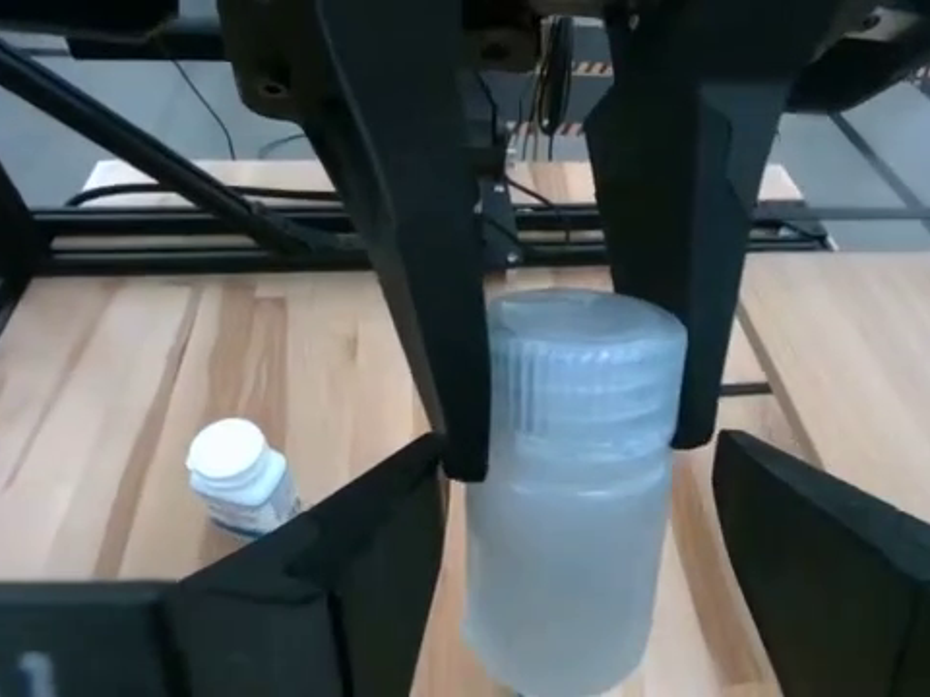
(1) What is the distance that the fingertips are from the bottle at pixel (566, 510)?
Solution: 1.9 cm.
